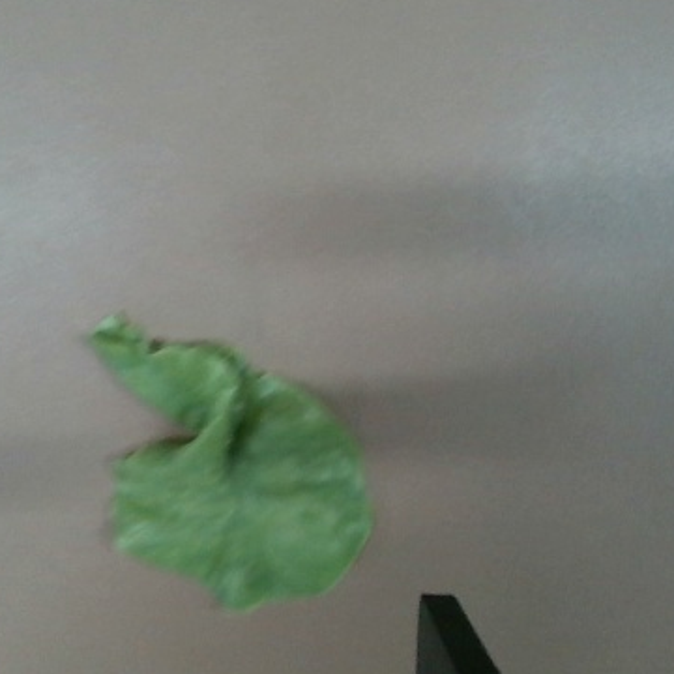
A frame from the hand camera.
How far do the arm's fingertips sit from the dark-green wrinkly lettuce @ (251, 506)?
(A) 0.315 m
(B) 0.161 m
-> (B)
